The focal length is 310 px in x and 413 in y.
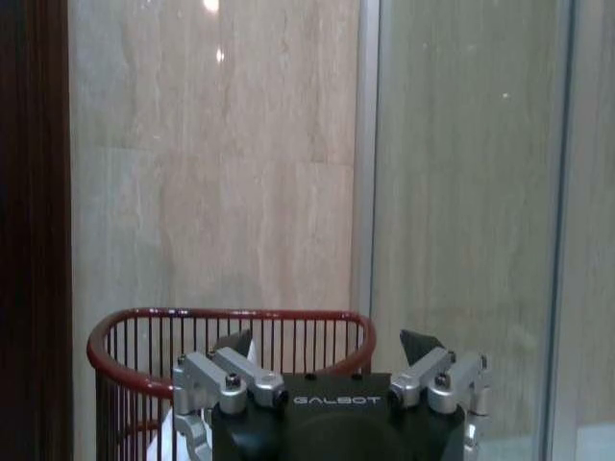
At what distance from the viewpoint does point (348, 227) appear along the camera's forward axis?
0.621 metres

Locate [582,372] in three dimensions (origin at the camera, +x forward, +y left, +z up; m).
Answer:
(0.244, -0.216, -0.082)

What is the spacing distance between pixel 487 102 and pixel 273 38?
1.276 feet

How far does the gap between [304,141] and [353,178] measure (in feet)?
0.363

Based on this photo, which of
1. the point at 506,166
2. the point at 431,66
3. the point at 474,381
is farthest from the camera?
the point at 431,66

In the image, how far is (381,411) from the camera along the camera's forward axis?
12.5 cm

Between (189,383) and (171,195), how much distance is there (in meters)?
0.458

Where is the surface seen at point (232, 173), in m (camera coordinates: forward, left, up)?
(0.571, 0.143, 0.083)

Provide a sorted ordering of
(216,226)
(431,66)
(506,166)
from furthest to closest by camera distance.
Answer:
(216,226), (431,66), (506,166)

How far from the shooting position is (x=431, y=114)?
439mm

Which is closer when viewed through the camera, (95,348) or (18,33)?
(95,348)

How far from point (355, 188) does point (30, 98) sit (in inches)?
21.71

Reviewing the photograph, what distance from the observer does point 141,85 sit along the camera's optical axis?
0.534 m

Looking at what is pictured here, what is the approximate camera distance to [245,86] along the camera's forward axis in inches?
22.45

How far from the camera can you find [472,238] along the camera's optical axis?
1.184 feet

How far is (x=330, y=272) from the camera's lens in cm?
61.8

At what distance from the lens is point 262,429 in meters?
0.116

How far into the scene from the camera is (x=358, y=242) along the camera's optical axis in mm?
597

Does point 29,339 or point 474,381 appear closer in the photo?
point 474,381

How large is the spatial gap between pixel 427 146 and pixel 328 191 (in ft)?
0.696

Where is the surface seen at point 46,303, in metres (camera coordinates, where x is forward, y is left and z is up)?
(0.507, 0.432, -0.085)

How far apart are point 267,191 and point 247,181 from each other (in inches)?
1.55

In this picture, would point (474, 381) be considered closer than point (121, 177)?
Yes
